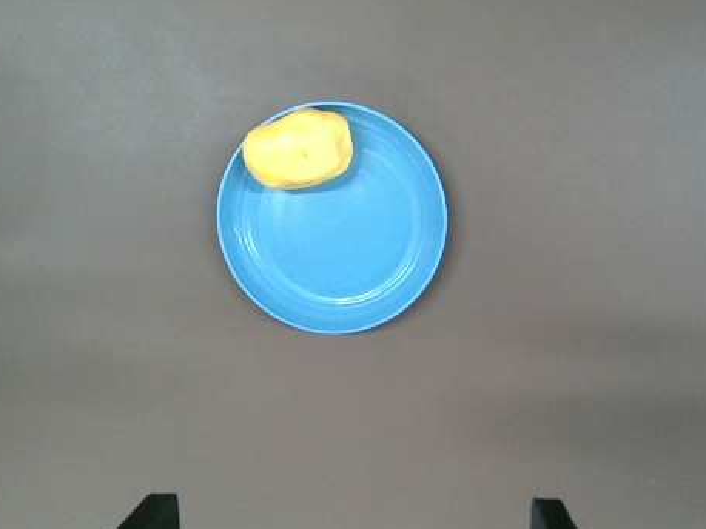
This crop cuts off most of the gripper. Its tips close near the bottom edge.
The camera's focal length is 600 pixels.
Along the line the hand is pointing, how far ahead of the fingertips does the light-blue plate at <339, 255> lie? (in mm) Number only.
380
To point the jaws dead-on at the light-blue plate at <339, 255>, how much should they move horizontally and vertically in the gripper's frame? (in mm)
39 to the left and 49 up
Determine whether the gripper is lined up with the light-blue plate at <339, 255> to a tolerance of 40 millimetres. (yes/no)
no
